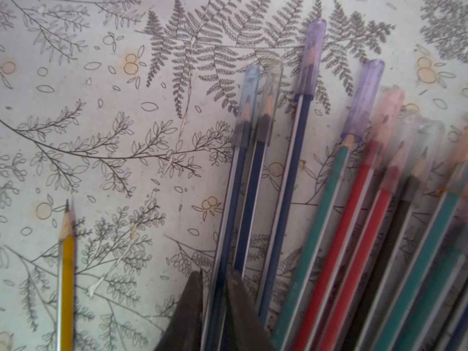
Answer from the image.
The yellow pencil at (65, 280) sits 3 inches from the gripper's fingertips.
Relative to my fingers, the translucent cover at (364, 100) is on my right.
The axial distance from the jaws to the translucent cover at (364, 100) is 2 inches.
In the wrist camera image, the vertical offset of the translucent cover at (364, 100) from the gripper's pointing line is 3 inches up.
